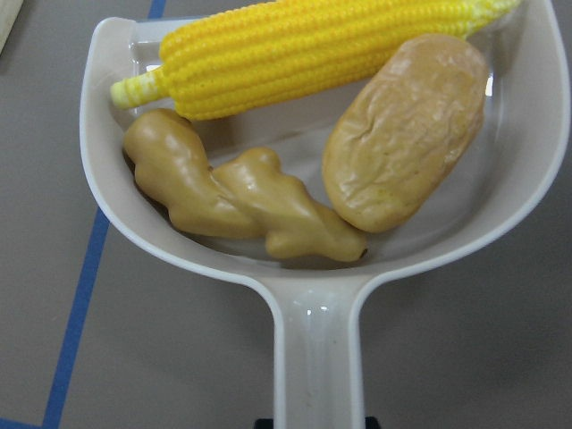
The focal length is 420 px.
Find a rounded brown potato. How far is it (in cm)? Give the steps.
Pixel: (404, 133)
Edges: (338, 212), (474, 48)
Span in the image = √((474 - 338)² + (212 - 48)²) = 213 px
Real span ≈ 8.7 cm
Distance = focal length × real span / span in the image = 420 × 8.7 / 213 = 17.2 cm
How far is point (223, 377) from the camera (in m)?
0.227
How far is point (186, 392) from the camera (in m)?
0.227
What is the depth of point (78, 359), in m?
0.237
